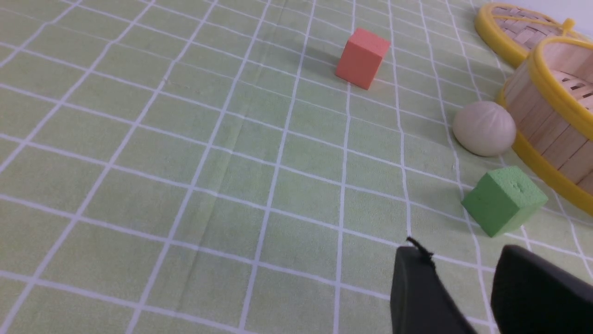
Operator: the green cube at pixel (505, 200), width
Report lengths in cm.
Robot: 5.0 centimeters
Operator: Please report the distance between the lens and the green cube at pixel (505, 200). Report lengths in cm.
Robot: 29.8 centimeters
